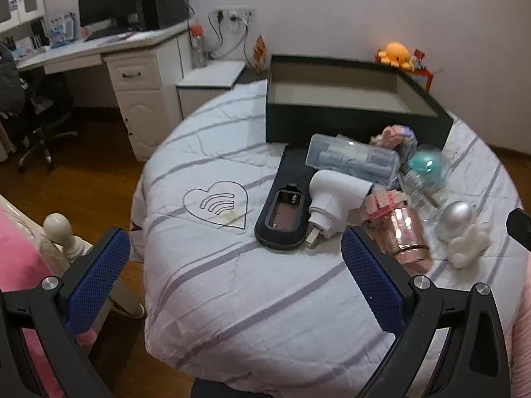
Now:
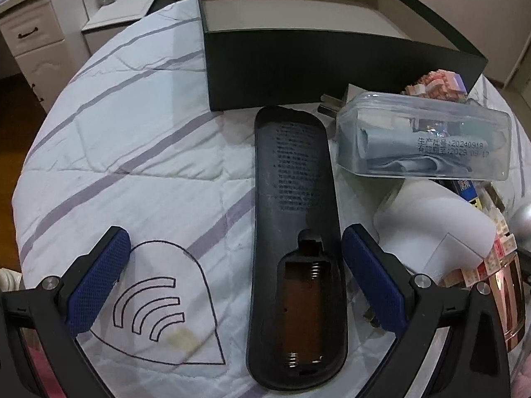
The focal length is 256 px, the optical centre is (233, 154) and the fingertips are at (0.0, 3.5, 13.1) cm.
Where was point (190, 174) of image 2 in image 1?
[250, 162]
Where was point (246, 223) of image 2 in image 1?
[270, 182]
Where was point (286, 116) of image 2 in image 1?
[301, 147]
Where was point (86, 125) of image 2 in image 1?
[202, 137]
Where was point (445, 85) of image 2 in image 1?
[393, 131]
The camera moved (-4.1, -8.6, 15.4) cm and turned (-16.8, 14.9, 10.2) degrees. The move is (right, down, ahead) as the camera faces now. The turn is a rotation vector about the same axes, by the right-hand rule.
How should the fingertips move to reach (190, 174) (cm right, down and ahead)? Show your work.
In image 1: (250, 162)
Lens distortion: small
Without the rotation = (250, 162) rotated by (16.8, -14.9, -10.2) degrees = (176, 88)
Shift in y = 88 − 174 = -86 px
Pixels from centre = 88 − 154 = -66 px
Depth = (focal length × move down − pixels from centre × move ahead) ÷ shift = (256 × (-8.6) − (-66) × 15.4) ÷ (-86) = (-2201.6 − (-1016.4)) ÷ (-86) = -1185.2 ÷ (-86) = 13.8 cm
Right of the camera = (x − centre x) × depth ÷ focal length = (190 − 233) × 13.8 ÷ 256 = -2.3 cm
Down from the camera = (y − centre y) × depth ÷ focal length = (174 − 154) × 13.8 ÷ 256 = 1.1 cm
Offset = (right, down, depth) − fingertips = (-2.3, 1.1, 13.8) − (0.0, 3.5, 13.1) = (-2.3, -2.4, 0.7) cm
Would the fingertips close on that exact spot? no
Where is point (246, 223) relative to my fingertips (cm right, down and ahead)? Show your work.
In image 1: (270, 182)
Lens distortion: small
Without the rotation = (270, 182) rotated by (16.8, -14.9, -10.2) degrees = (201, 105)
Shift in y = 105 − 223 = -118 px
Pixels from centre = 105 − 154 = -49 px
Depth = (focal length × move down − pixels from centre × move ahead) ÷ shift = (256 × (-8.6) − (-49) × 15.4) ÷ (-118) = (-2201.6 − (-754.6)) ÷ (-118) = -1447 ÷ (-118) = 12.3 cm
Right of the camera = (x − centre x) × depth ÷ focal length = (246 − 233) × 12.3 ÷ 256 = 0.6 cm
Down from the camera = (y − centre y) × depth ÷ focal length = (223 − 154) × 12.3 ÷ 256 = 3.3 cm
Offset = (right, down, depth) − fingertips = (0.6, 3.3, 12.3) − (0.0, 3.5, 13.1) = (0.6, -0.2, -0.8) cm
Would the fingertips close on that exact spot? yes
